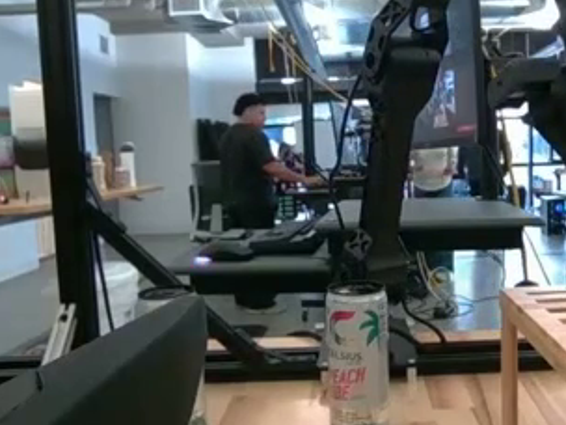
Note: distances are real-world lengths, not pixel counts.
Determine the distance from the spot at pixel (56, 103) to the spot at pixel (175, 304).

Looks like 0.694 meters.

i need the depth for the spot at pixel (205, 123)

Somewhere near 5.095 meters.

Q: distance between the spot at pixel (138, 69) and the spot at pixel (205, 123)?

Approximately 0.820 meters.

